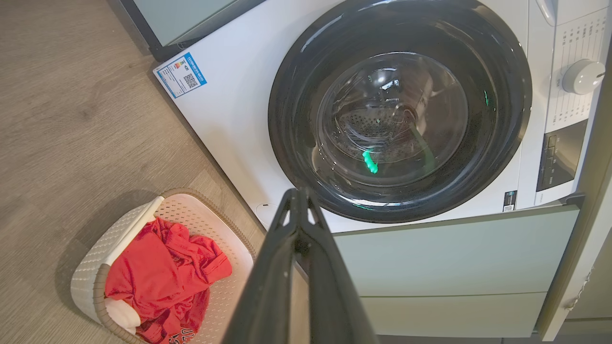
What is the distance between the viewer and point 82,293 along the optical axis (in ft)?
0.920

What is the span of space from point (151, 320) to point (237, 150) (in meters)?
0.386

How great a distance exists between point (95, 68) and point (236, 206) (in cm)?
46.7

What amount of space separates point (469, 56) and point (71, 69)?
683 mm

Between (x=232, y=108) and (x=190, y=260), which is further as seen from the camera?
(x=232, y=108)

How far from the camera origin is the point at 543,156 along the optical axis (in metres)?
0.438

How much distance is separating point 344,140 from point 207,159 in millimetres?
383

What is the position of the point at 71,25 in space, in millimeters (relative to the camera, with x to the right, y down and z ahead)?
(-446, -266, 418)

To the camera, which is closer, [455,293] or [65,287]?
[65,287]

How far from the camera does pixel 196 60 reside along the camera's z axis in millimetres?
484

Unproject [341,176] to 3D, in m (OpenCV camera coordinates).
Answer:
(0.087, 0.028, 0.555)

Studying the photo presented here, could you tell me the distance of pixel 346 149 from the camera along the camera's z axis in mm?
541

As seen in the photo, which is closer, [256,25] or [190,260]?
[256,25]

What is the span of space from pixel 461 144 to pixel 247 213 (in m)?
0.610

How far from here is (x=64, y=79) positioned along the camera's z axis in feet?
1.296

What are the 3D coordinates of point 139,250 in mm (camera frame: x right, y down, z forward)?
(-282, 147, 392)

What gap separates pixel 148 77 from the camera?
0.545m

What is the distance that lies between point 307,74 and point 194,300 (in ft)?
1.679

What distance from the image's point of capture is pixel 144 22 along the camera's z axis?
0.477 metres

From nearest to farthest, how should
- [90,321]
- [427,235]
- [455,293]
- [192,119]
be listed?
[90,321]
[192,119]
[427,235]
[455,293]

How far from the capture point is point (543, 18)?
316 mm

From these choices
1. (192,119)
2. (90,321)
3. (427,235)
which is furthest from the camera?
(427,235)

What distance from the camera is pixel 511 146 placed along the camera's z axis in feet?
1.353
